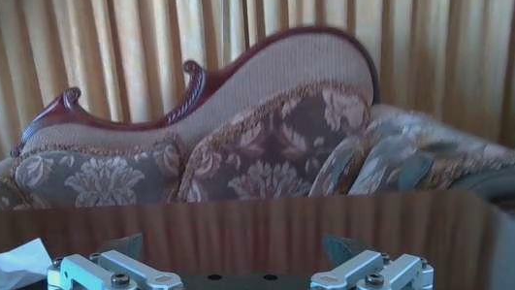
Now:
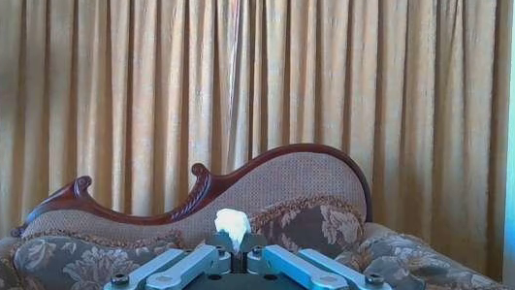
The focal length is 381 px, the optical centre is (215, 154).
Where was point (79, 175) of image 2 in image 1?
[69, 87]
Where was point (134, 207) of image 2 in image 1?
[132, 113]
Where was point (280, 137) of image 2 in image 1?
[278, 21]
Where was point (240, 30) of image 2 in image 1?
out of view
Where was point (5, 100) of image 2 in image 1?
out of view
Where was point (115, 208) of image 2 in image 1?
[113, 116]
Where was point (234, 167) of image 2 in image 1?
[230, 59]
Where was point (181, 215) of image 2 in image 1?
[178, 117]
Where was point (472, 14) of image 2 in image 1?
out of view
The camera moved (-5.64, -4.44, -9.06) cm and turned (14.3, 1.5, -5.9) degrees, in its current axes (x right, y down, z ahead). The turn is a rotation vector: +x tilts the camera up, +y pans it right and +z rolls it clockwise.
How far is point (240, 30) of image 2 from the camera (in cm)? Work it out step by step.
Same point in image 1: out of view, so can't triangulate
Estimated depth: about 232.2 cm
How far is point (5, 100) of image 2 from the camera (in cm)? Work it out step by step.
Same point in image 1: out of view, so can't triangulate
Estimated depth: about 239.4 cm
